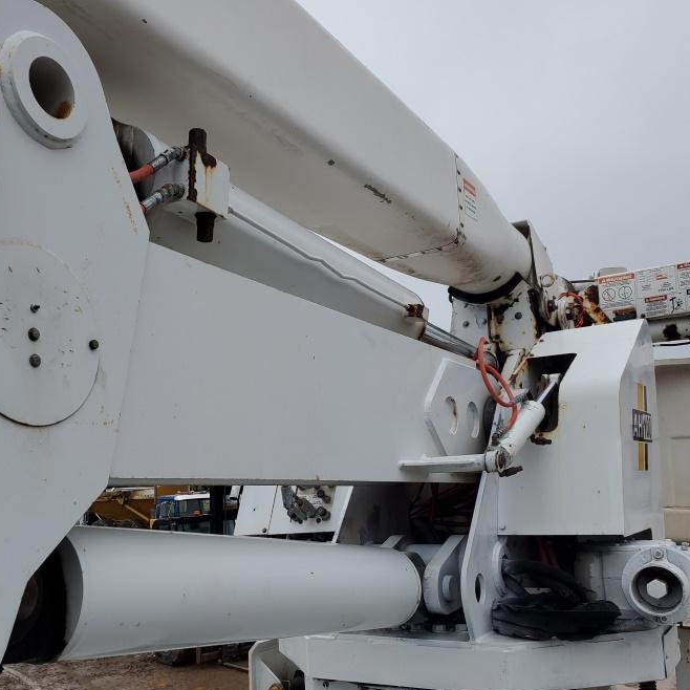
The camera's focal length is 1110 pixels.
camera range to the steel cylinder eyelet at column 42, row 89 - 1.53 m
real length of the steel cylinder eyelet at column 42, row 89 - 0.17 m
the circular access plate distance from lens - 1.43 m
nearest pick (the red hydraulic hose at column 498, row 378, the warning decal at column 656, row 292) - the red hydraulic hose
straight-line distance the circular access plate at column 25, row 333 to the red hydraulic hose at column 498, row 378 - 1.25 m
